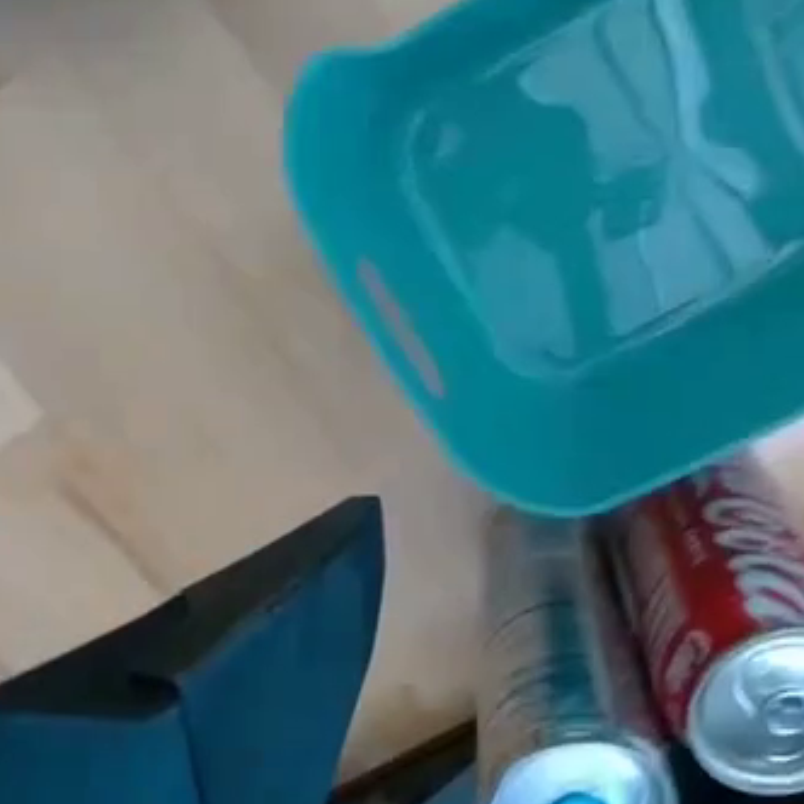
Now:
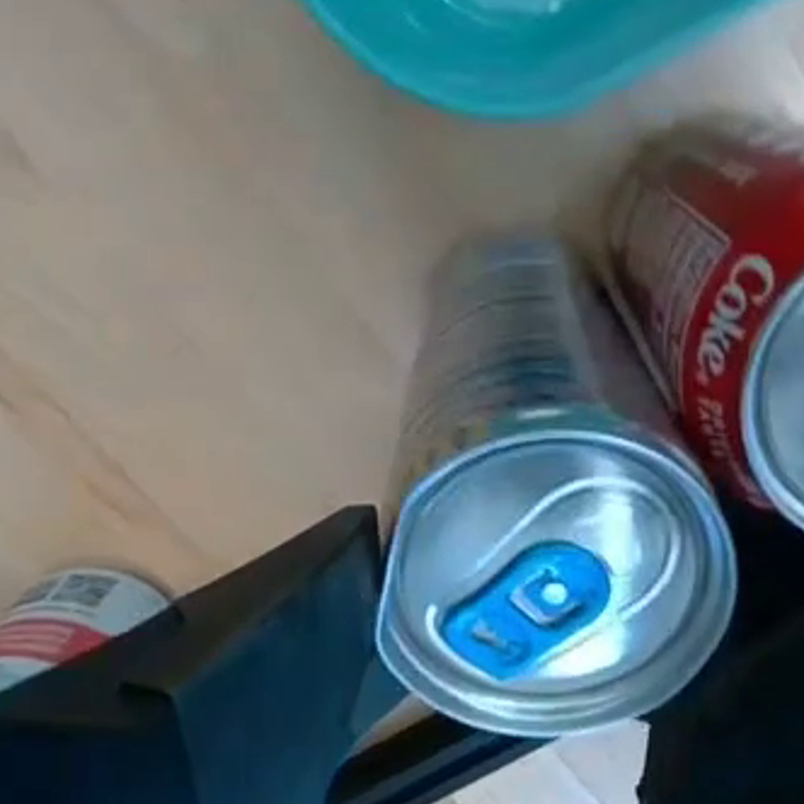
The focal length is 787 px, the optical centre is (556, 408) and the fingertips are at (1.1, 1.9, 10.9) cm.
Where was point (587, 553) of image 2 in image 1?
[597, 800]
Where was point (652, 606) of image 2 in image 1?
out of view
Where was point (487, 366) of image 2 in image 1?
[547, 674]
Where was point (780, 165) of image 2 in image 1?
[717, 560]
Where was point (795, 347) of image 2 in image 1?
[719, 687]
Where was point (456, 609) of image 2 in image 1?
out of view
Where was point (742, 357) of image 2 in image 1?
[689, 688]
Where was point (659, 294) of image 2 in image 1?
[647, 610]
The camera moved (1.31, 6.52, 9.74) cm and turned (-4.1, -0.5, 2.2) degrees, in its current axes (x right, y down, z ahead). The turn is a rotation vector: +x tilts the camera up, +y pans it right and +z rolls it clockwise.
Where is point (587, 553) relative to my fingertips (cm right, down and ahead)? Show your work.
Match in image 1: (597, 800)
Lens distortion: small
With the camera's turn undone = (597, 800) rotated by (4.1, 0.5, -2.2) degrees = (616, 730)
Disparity in y = 730 − 553 = 177 px
Pixels from centre = 730 − 408 = 322 px
Depth = (focal length × move down − pixels from centre × move ahead) ÷ disparity = (787 × 6.52 − 322 × 9.74) ÷ 177 = (5131.24 − 3136.28) ÷ 177 = 1994.96 ÷ 177 = 11.3 cm
Right of the camera = (x − centre x) × depth ÷ focal length = (587 − 556) × 11.3 ÷ 787 = 0.4 cm
Down from the camera = (y − centre y) × depth ÷ focal length = (553 − 408) × 11.3 ÷ 787 = 2.1 cm
Offset = (right, down, depth) − fingertips = (0.4, 2.1, 11.3) − (1.1, 1.9, 10.9) = (-0.7, 0.2, 0.4) cm
Between the fingers? yes
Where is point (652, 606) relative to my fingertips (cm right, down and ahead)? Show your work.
Match in image 1: out of view, so can't triangulate
Estimated depth ≈ 10.9 cm
Right of the camera = (x − centre x) × depth ÷ focal length = (652 − 556) × 10.9 ÷ 787 = 1.3 cm
Down from the camera = (y − centre y) × depth ÷ focal length = (606 − 408) × 10.9 ÷ 787 = 2.7 cm
Offset = (right, down, depth) − fingertips = (1.3, 2.7, 10.9) − (1.1, 1.9, 10.9) = (0.2, 0.8, 0.0) cm
Between the fingers? yes
